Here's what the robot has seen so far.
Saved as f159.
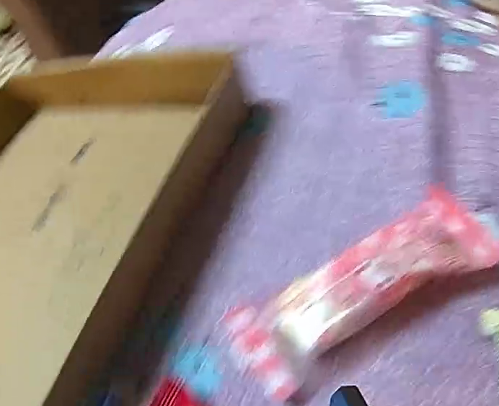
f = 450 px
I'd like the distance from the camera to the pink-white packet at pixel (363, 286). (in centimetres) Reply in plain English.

Around 13.5 centimeters.

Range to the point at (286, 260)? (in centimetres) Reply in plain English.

That's 17.2 centimeters.

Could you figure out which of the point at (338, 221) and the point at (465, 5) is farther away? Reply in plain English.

The farther one is the point at (465, 5).

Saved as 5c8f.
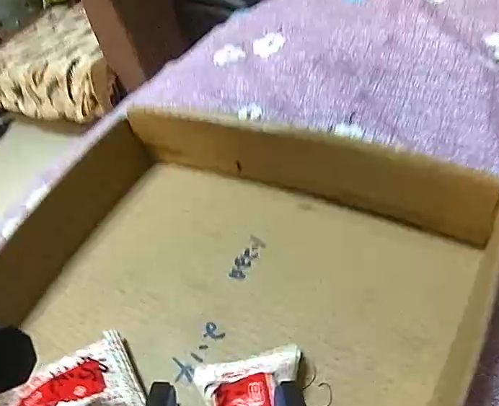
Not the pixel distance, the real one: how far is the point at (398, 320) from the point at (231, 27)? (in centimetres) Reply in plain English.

That's roughly 28.8 centimeters.

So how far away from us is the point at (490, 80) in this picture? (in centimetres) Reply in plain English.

About 23.6 centimeters.

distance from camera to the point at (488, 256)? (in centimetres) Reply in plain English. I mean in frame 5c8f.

About 14.9 centimeters.

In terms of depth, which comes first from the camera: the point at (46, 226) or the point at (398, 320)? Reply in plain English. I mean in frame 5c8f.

the point at (398, 320)

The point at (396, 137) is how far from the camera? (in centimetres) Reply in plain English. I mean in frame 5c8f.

Roughly 22.2 centimeters from the viewpoint.

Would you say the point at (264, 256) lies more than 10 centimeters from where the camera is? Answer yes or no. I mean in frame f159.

yes

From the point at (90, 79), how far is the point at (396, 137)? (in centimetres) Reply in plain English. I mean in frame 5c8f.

Approximately 140.4 centimeters.

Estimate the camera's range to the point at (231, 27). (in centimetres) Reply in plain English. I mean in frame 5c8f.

It's 35.7 centimeters away.

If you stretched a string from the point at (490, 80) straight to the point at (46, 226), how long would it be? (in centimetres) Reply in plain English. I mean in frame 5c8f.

Estimated: 26.8 centimeters.

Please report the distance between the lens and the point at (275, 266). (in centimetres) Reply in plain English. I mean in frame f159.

17.2 centimeters from the camera.

